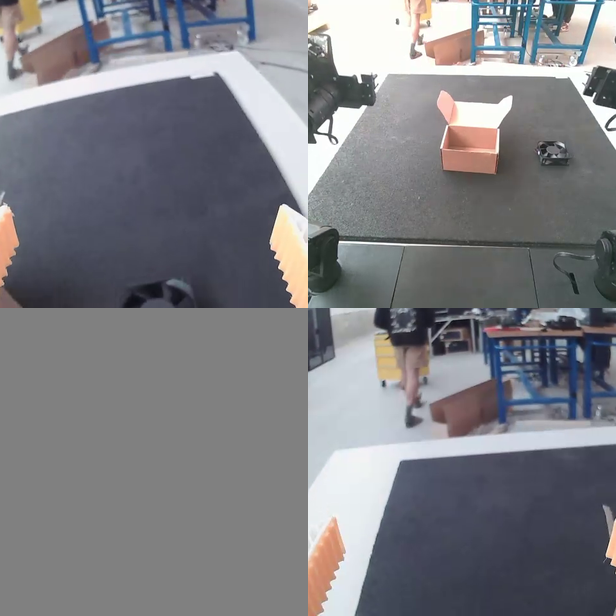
What's the camera depth reading for pixel (228,127)? In metres, please.
about 0.72 m

Find the distance between the fan near (160,296) and the camera. In metres, please.
about 0.41 m

Tell me if pixel (104,62) is nearer to the camera than 2 m.
no

Estimate the camera's range to pixel (41,64). In metres, please.
about 2.83 m

So which is further, pixel (1,201) or pixel (247,295)?
pixel (1,201)

